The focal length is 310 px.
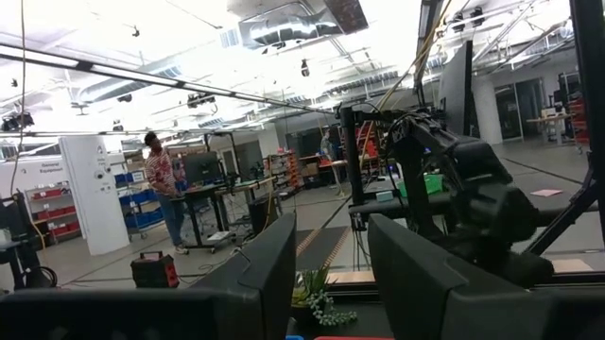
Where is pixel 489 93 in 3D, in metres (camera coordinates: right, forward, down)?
(2.801, 4.618, -1.215)

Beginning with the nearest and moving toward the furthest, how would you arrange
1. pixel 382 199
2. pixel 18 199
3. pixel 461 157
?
1. pixel 461 157
2. pixel 382 199
3. pixel 18 199

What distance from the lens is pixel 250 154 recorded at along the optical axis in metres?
5.021

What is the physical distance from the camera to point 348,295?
2.473 feet

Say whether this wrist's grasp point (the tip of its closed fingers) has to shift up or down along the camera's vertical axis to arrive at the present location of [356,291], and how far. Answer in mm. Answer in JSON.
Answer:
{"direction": "down", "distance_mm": 275}

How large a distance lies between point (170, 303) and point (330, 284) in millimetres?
810

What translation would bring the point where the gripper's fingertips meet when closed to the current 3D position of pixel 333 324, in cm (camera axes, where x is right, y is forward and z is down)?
(5.0, 54.2, 30.5)

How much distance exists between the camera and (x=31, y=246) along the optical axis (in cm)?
270.4

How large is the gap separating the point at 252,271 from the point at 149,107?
552.8 centimetres

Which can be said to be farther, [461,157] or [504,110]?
[504,110]

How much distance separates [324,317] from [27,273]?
10.776 feet

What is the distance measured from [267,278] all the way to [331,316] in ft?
2.236

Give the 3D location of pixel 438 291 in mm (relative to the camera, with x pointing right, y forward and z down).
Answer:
(27, 61, 24)

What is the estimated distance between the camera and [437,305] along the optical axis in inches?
2.40

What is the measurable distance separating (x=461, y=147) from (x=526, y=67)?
5.279m

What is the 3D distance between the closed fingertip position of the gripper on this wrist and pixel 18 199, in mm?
3534

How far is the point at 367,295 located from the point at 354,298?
3.2cm

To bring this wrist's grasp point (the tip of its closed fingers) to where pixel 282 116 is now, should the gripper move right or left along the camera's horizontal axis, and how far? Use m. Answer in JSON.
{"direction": "left", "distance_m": 0.388}

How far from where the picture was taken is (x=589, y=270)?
61.6cm

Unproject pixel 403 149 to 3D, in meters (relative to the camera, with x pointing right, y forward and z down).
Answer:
(0.224, 0.699, -0.053)

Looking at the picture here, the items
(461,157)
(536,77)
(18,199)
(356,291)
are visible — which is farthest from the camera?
(536,77)

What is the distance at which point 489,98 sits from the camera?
462.2 cm

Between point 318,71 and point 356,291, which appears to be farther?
point 318,71

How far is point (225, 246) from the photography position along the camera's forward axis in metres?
3.829

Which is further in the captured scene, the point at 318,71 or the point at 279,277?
the point at 318,71

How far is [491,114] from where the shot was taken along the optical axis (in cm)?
462.6

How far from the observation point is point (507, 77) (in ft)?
14.948
